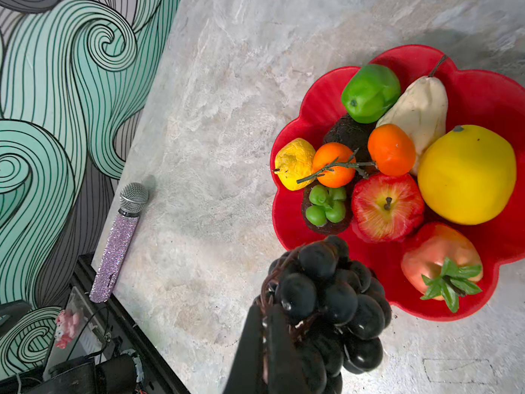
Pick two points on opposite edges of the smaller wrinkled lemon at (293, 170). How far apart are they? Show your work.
Actual size ≈ 5.6 cm
Edges: (291, 190), (297, 138)
Apparent size = √((297 − 291)² + (190 − 138)²) = 52 px
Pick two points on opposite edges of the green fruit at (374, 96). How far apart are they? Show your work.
Actual size ≈ 4.6 cm
Edges: (353, 77), (388, 109)
Apparent size = √((388 − 353)² + (109 − 77)²) = 47 px
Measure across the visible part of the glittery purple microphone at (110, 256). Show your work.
Actual size ≈ 24.5 cm
Edges: (93, 301), (139, 183)
Apparent size = √((139 − 93)² + (301 − 183)²) = 127 px
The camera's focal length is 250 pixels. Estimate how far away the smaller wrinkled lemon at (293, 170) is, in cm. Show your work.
Depth = focal length × actual size / apparent size = 250 × 5.6 / 52 = 26.9 cm
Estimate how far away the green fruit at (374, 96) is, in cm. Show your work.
Depth = focal length × actual size / apparent size = 250 × 4.6 / 47 = 24.5 cm
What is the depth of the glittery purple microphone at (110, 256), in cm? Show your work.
Depth = focal length × actual size / apparent size = 250 × 24.5 / 127 = 48.2 cm
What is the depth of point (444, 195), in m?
0.21
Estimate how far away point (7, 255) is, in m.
0.52
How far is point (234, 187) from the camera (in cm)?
41.3
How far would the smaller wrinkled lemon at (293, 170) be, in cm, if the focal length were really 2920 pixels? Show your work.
Depth = focal length × actual size / apparent size = 2920 × 5.6 / 52 = 314.5 cm
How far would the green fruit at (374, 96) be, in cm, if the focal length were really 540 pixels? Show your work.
Depth = focal length × actual size / apparent size = 540 × 4.6 / 47 = 52.9 cm
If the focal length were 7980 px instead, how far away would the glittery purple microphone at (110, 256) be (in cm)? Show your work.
Depth = focal length × actual size / apparent size = 7980 × 24.5 / 127 = 1539.4 cm
